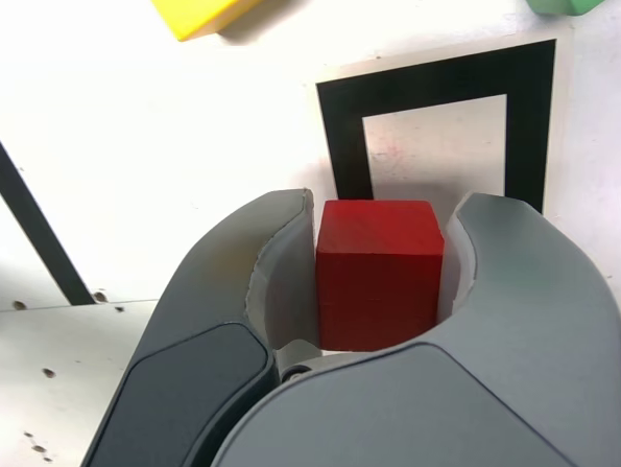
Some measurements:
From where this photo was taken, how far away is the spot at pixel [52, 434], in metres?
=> Close to 0.356 metres.
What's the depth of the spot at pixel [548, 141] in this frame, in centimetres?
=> It's about 17.8 centimetres away.
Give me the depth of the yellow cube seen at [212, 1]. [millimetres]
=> That's 131 millimetres.
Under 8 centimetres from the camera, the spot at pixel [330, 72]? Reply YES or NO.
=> NO.
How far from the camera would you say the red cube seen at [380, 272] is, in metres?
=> 0.118 metres, roughly.
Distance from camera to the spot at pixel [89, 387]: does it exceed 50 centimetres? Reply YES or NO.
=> NO.
